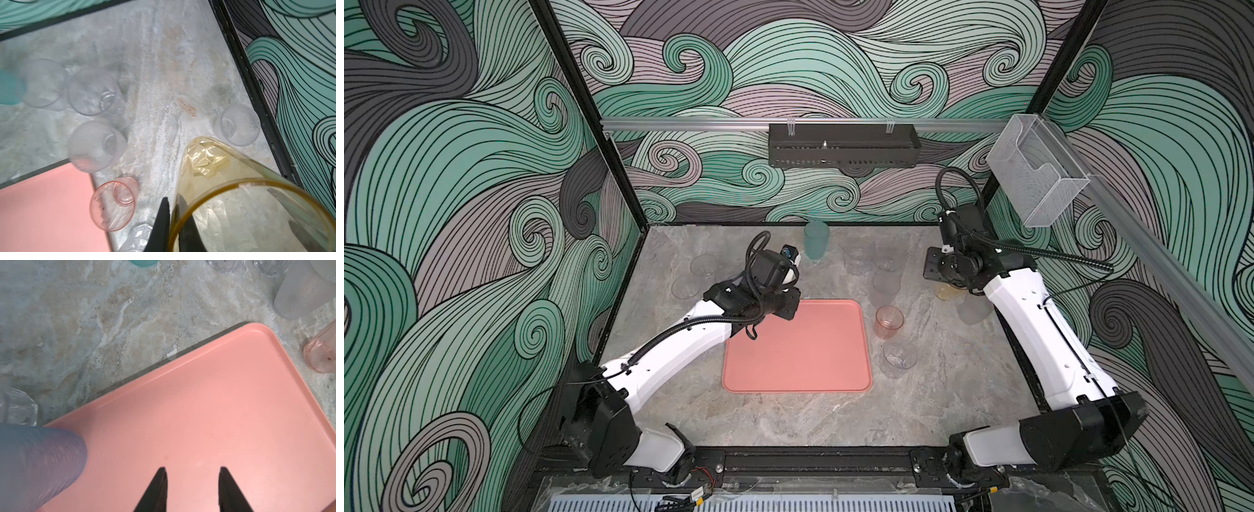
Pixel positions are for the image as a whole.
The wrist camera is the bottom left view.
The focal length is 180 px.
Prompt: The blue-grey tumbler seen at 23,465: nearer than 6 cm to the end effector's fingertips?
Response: No.

